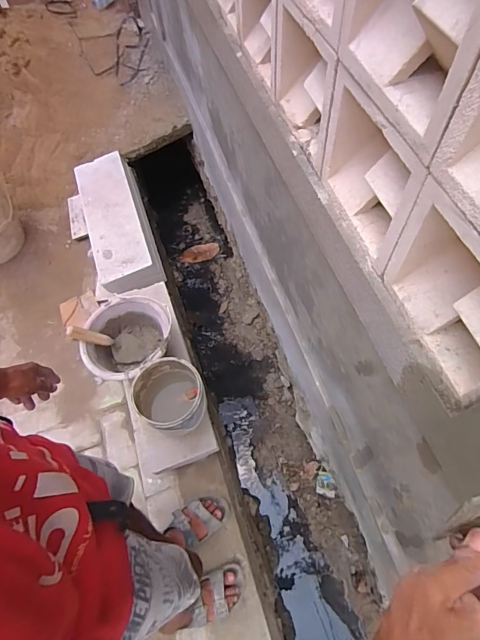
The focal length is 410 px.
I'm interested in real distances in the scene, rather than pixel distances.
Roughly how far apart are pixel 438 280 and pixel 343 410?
0.56 metres

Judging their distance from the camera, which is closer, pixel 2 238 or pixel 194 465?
pixel 194 465

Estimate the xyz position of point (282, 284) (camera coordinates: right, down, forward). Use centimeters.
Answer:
(12.0, -10.4, 111.9)

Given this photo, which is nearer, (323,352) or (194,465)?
(323,352)

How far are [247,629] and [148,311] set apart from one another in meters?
0.87

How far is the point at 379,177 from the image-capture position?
49.1 cm

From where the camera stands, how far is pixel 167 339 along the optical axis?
1.14 m

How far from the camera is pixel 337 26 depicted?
1.444ft

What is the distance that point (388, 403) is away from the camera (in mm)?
675

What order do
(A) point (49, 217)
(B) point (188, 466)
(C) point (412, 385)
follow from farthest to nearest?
1. (A) point (49, 217)
2. (B) point (188, 466)
3. (C) point (412, 385)

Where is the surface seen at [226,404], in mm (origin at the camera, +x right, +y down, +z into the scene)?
(-52, 338, 1676)

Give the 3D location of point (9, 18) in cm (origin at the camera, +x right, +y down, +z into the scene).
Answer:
(-104.3, -137.6, 180.6)

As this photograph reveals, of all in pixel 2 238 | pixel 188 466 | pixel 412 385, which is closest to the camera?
pixel 412 385

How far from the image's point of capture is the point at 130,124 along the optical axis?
1777 millimetres

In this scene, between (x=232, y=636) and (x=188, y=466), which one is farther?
(x=188, y=466)

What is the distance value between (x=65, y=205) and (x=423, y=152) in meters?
1.70

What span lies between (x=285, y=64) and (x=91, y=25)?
1.89 metres

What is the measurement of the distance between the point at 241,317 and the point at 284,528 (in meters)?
0.83

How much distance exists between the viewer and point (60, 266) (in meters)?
1.65

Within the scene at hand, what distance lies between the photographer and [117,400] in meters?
1.40

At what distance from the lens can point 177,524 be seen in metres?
1.17

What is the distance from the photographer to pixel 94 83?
1.85 metres

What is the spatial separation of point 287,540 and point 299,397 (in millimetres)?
551
